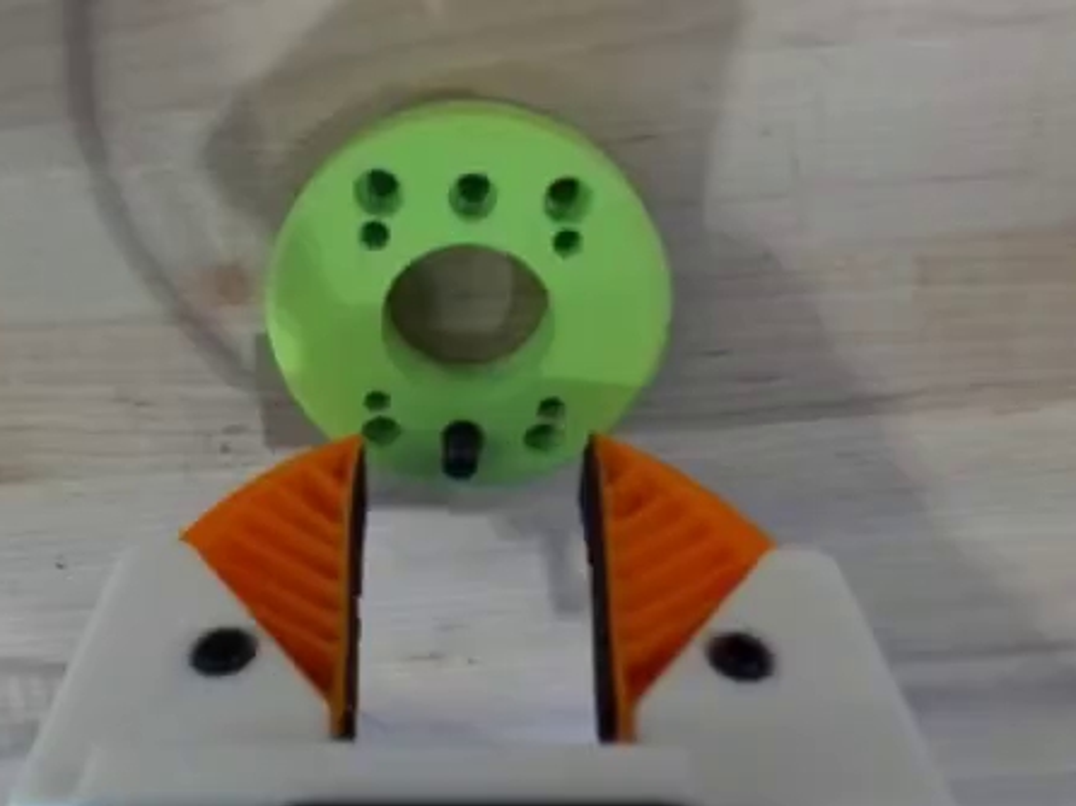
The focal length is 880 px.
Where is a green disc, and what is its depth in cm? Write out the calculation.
Location: (462, 177)
Endpoints: (328, 434), (605, 158)
Size in pixels = sqrt((605 - 328)^2 + (434 - 158)^2) = 391 px
Physical size: about 8.8 cm
Distance from the camera = focal length * physical size / size in pixels = 880 * 8.8 / 391 = 19.8 cm
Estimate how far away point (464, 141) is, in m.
0.175
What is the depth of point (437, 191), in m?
0.180
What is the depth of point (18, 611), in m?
0.266
